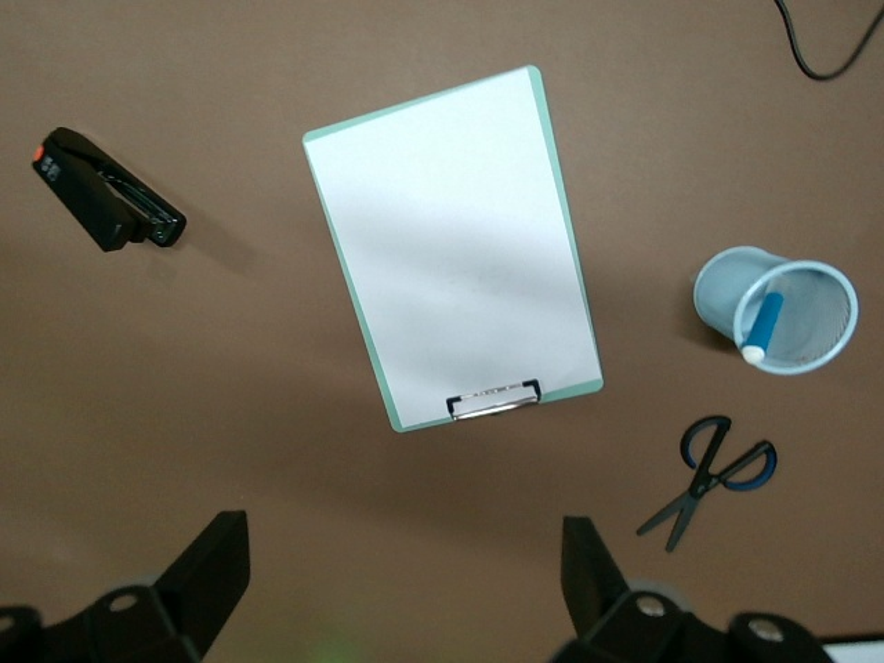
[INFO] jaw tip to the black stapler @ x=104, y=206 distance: 17 in.
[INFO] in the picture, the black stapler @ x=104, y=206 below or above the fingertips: Above.
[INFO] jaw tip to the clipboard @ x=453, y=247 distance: 15 in.
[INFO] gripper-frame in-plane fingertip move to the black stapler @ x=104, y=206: Left: 11 in; up: 5 in.
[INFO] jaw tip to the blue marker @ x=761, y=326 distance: 15 in.
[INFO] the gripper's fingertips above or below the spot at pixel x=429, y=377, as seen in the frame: Below.
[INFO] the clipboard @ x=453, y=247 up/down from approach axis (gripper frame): Up: 4 in.
